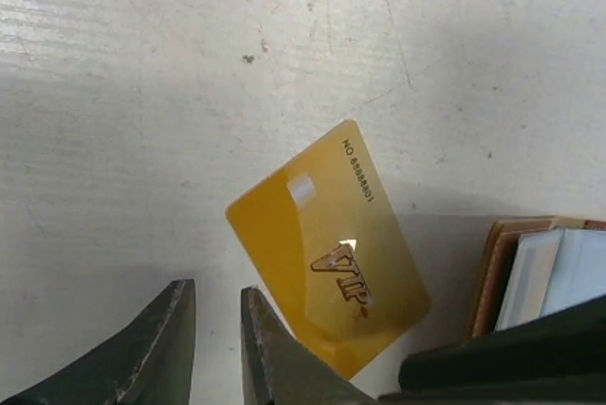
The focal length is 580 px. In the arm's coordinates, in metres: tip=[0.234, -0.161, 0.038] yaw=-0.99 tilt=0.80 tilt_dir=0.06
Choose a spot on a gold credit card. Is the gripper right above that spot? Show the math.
Gold credit card: pixel (317, 225)
Going straight down, the gripper lands at: (179, 272)
Gap right in the image ≈ 0.048 m
Gap up in the image ≈ 0.010 m
Image right, in the arm's axes = (cos(yaw), sin(yaw)) = (cos(-0.99), sin(-0.99)) = (0.549, -0.836)
Image up, in the arm's axes = (-sin(yaw), cos(yaw)) = (0.836, 0.549)
Move = gap right · image right + gap up · image up = 0.048 · (0.549, -0.836) + 0.010 · (0.836, 0.549) = (0.035, -0.035) m
New position = tip + move = (0.234, -0.161) + (0.035, -0.035) = (0.269, -0.196) m
Length of the move = √(0.035² + (-0.035)²) = 0.049 m
Lined up (within 0.02 m)? 0.049 ≥ 0.02, so no
